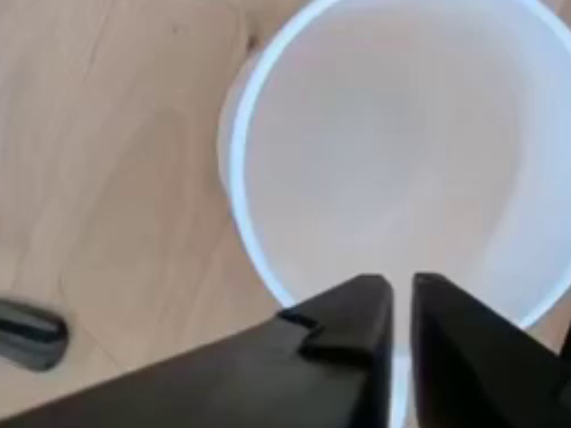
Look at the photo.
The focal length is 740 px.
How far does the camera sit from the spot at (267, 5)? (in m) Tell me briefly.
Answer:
Looks like 0.236 metres.
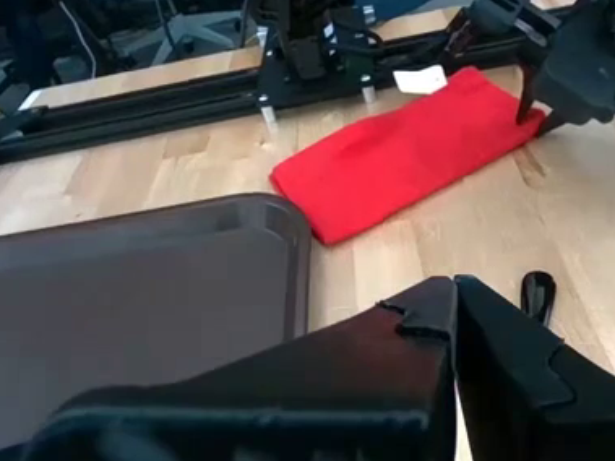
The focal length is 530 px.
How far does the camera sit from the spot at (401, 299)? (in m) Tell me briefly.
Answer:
Looks like 0.089 metres.
